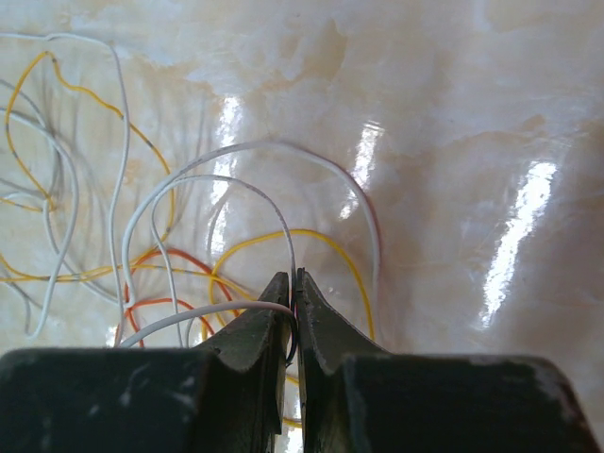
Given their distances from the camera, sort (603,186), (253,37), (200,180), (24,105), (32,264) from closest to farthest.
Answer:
(603,186), (253,37), (200,180), (24,105), (32,264)

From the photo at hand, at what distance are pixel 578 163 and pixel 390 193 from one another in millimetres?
63

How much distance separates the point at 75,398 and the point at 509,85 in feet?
0.473

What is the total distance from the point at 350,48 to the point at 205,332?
0.151 metres

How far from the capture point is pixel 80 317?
0.226 m

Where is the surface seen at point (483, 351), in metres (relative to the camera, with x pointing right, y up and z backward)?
(0.074, -0.049, -0.148)

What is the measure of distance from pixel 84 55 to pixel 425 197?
0.574 ft

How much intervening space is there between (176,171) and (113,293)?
87mm

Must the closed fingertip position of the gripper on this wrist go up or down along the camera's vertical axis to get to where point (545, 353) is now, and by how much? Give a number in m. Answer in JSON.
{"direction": "down", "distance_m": 0.028}

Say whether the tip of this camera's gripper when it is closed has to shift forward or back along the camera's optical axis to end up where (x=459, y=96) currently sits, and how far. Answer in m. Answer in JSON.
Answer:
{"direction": "back", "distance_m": 0.019}

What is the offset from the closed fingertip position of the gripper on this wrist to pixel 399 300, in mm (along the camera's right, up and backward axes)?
(45, -10, -6)

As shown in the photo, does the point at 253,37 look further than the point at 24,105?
No

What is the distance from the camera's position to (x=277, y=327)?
0.311 ft

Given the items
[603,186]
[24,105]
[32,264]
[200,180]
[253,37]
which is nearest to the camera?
[603,186]

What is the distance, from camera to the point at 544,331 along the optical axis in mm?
139

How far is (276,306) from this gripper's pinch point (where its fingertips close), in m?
0.046

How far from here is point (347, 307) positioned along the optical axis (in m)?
0.164

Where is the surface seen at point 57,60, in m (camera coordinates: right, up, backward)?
(-0.125, 0.086, -0.186)

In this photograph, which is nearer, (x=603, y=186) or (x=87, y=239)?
(x=603, y=186)

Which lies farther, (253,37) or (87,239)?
(87,239)

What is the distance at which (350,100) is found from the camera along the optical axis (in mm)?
143

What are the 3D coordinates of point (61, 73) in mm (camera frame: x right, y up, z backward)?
(-123, 80, -187)

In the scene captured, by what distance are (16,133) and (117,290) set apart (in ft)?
0.347

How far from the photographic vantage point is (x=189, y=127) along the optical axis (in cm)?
16.9

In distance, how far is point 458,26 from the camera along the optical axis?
0.125 m

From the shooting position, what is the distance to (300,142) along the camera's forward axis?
0.154 m

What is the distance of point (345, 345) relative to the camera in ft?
0.256
